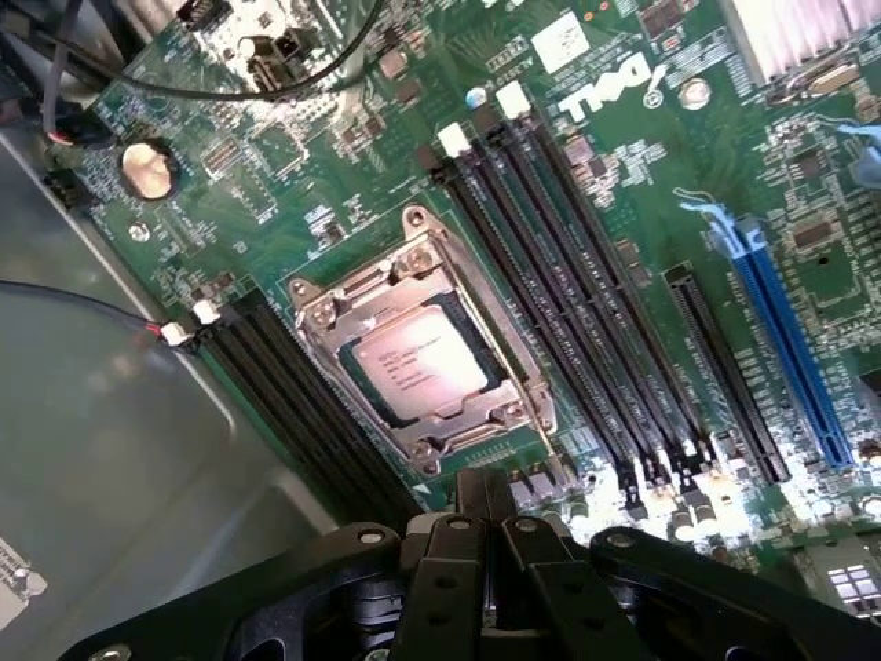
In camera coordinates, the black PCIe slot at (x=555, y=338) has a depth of 20 cm.
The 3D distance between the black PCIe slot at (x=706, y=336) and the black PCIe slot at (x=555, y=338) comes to 5 cm.
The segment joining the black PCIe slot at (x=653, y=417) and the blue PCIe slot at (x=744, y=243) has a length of 7 cm.
